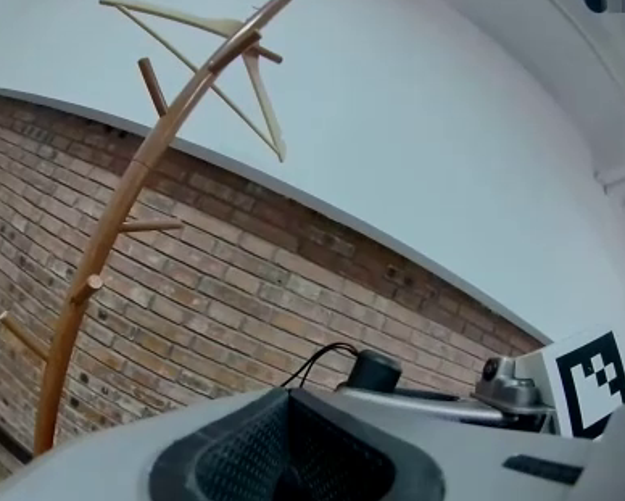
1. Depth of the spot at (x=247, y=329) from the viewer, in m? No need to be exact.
0.69 m
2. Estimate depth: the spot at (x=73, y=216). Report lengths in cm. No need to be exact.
61 cm
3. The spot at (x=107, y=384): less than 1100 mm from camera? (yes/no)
yes
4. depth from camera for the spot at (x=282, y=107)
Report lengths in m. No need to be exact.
0.65 m
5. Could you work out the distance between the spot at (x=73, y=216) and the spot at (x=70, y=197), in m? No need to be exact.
0.08 m
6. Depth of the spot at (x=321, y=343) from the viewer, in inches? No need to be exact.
29 in
